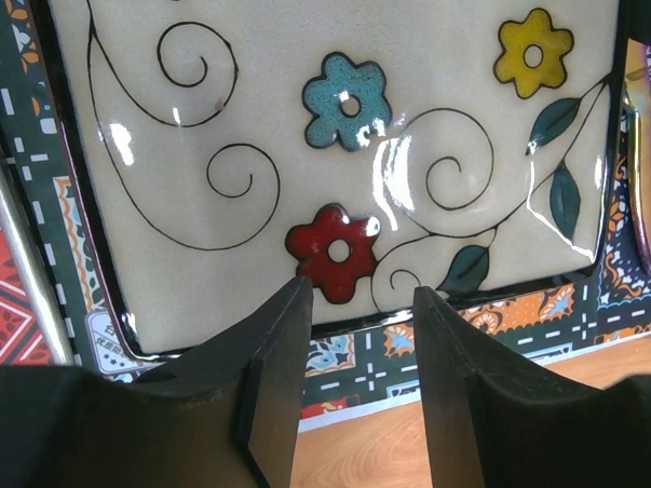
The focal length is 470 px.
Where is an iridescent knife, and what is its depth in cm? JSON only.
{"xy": [638, 96], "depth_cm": 21.7}
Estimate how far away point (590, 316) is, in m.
0.248
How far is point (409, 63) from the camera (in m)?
0.178
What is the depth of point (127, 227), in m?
0.164
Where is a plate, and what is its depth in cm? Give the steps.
Location: (342, 126)
Edges: (72, 164), (606, 164)
Size in the image = 606 - 72 = 534 px
Physical size ~ 21.0 cm
Depth = focal length * physical size / size in the image = 470 * 21.0 / 534 = 18.5 cm
